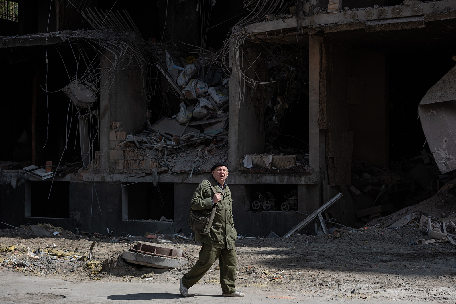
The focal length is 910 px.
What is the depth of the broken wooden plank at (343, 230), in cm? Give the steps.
Edges: (335, 229), (350, 232)
True span ≈ 32.1 cm
Span in pixels = √((350 − 335)² + (232 − 229)²) = 15 px
Depth = focal length × true span / span in pixels = 910 × 32.1 / 15 = 1947.4 cm
